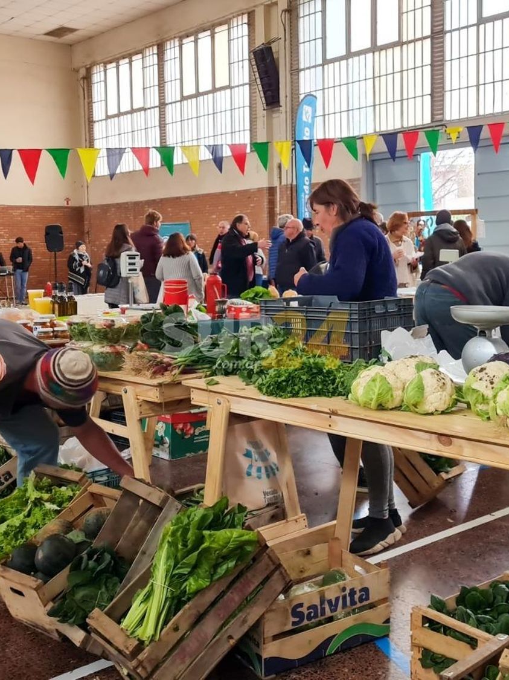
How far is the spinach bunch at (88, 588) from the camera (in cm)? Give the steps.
Edge pixels: (109, 548), (72, 625)
Physical size ~ 28.7 cm
Size in pixels = sqrt((109 - 72)**2 + (625 - 548)**2) = 85 px
Focal length ~ 790 px
Distance = focal length * physical size / size in pixels = 790 * 28.7 / 85 = 266.7 cm
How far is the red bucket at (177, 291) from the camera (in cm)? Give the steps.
Edge pixels: (178, 279), (178, 306)
Physical size ~ 16.0 cm
Size in pixels = 306 - 279 = 27 px
Distance = focal length * physical size / size in pixels = 790 * 16.0 / 27 = 468.1 cm
